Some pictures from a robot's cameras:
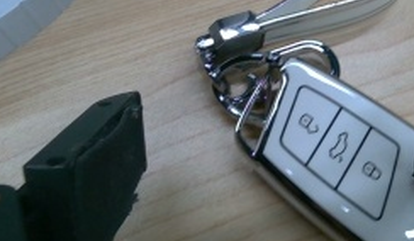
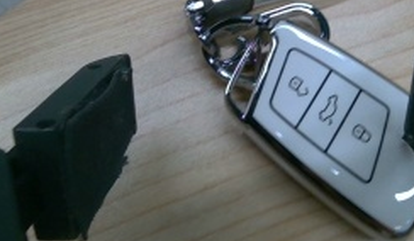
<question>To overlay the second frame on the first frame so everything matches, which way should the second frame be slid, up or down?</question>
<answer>Down.</answer>
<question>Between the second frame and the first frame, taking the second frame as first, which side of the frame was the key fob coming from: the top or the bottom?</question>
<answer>The top.</answer>
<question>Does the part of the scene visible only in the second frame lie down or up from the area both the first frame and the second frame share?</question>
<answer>Down.</answer>
